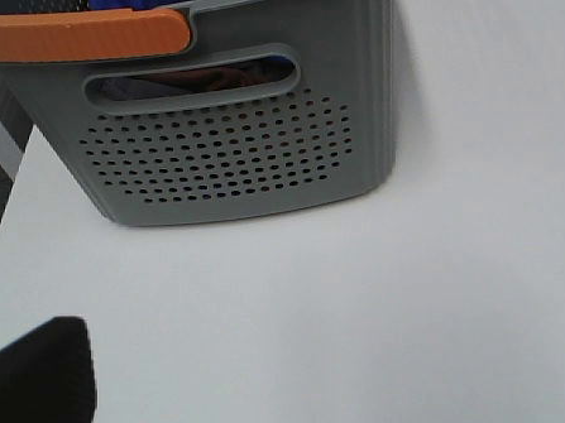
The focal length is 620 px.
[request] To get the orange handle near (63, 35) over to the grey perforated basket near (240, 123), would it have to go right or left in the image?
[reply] Right.
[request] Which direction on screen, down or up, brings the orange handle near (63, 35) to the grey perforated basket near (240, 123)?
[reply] Down.
